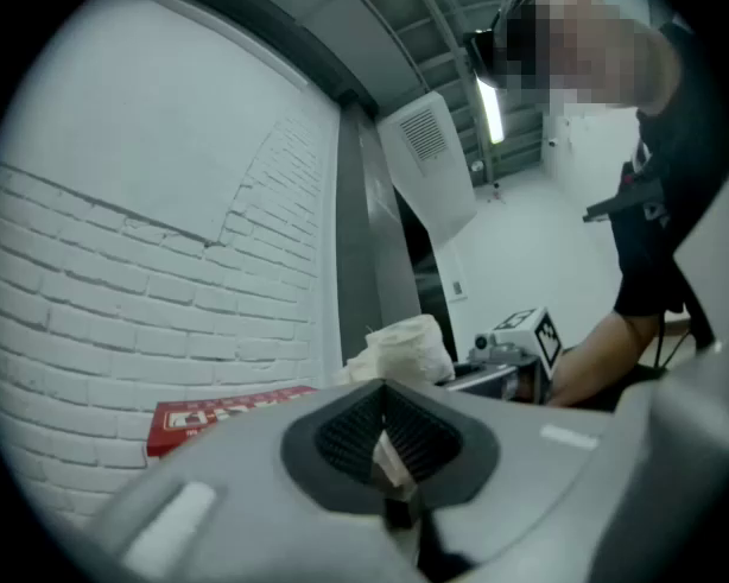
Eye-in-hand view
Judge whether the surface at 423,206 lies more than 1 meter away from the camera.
yes
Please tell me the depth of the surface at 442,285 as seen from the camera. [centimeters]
about 292.3 centimeters
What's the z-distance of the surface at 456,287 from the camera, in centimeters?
about 276.0 centimeters
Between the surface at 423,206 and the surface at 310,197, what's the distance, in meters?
about 2.331 meters
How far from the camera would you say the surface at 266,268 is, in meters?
about 0.554 meters
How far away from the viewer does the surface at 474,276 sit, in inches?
about 103.2 inches
